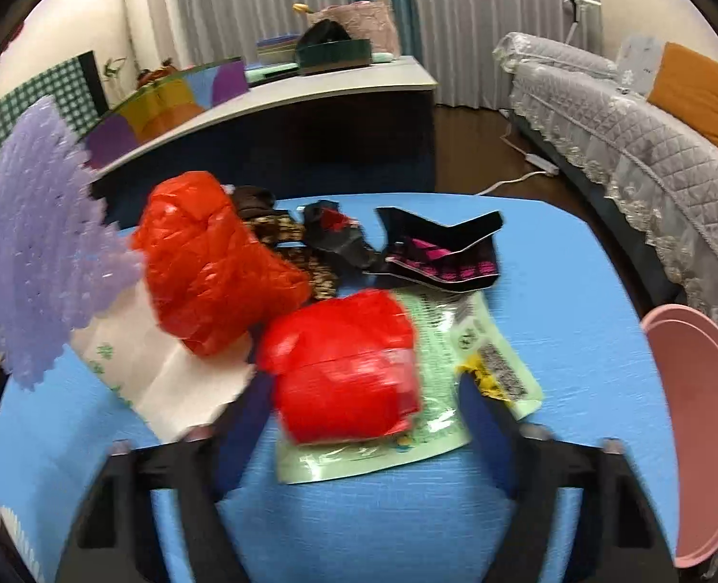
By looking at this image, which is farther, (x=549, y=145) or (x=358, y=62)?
(x=549, y=145)

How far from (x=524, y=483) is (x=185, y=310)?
0.129 m

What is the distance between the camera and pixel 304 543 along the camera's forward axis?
8.8cm

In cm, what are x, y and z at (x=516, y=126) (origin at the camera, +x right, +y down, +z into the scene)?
(79.0, -84.4, 116.4)

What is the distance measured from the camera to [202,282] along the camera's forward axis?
0.102 m

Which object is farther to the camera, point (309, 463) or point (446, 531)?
point (309, 463)

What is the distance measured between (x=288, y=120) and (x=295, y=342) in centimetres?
19.5

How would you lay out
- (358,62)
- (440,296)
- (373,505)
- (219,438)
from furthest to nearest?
(358,62)
(440,296)
(373,505)
(219,438)

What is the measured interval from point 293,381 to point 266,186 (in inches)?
8.69

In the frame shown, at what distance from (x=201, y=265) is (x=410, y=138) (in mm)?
193

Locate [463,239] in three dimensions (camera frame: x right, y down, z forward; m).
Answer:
(0.055, -0.028, 0.149)

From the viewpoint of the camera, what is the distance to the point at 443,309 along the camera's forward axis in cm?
15.9

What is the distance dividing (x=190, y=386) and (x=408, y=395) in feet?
0.385

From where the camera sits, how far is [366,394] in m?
0.100

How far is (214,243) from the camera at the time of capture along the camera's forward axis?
102mm

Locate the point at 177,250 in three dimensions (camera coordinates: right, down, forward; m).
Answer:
(-0.069, -0.016, 0.095)

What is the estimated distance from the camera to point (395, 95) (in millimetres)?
191

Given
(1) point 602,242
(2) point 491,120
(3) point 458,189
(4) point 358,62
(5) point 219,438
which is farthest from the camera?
(2) point 491,120

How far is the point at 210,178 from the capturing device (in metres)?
0.110

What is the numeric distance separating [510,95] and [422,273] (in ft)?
5.222

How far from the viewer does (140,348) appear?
14.6 centimetres

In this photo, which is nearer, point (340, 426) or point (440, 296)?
point (340, 426)

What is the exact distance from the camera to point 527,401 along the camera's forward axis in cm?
10.2
